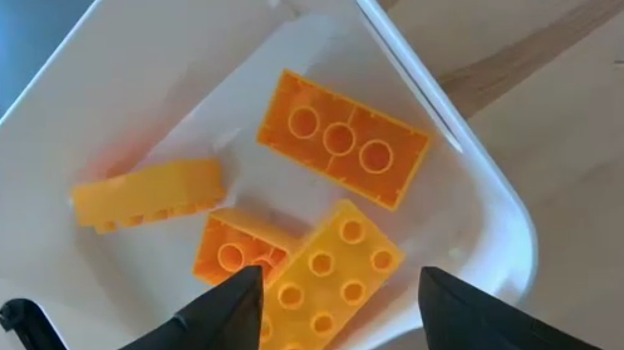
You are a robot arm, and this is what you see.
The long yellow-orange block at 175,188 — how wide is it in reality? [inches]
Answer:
0.9 in.
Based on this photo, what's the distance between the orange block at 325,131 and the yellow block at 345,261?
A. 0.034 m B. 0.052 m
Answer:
B. 0.052 m
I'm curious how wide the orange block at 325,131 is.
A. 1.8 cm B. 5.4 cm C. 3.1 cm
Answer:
C. 3.1 cm
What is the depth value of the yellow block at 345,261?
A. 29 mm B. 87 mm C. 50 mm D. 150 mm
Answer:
D. 150 mm
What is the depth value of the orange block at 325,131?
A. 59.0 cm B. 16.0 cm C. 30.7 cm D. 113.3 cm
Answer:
B. 16.0 cm
